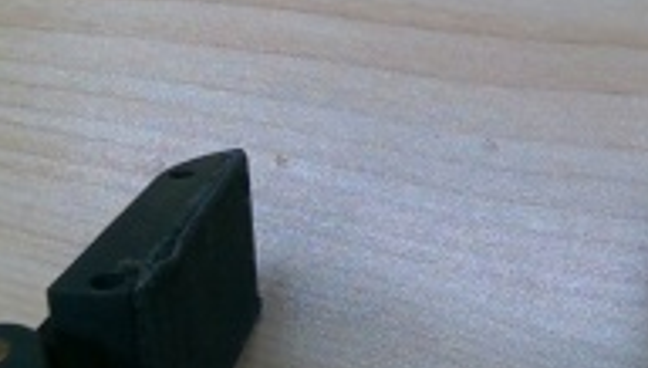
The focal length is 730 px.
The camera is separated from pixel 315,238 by 0.112 meters.
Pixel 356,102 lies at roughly 0.122 meters from the camera.
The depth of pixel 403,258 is 0.109 meters.
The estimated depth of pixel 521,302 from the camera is 0.103 meters.
